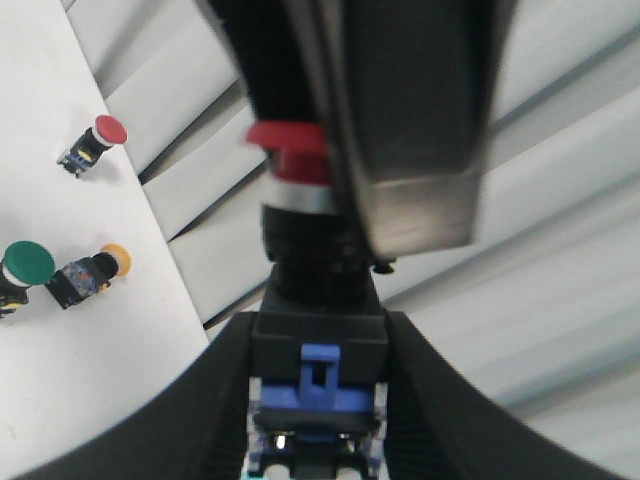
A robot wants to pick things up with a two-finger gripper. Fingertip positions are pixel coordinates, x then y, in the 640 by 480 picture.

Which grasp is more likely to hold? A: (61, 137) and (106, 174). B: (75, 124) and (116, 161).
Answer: B

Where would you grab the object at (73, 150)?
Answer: [[75, 123], [116, 162]]

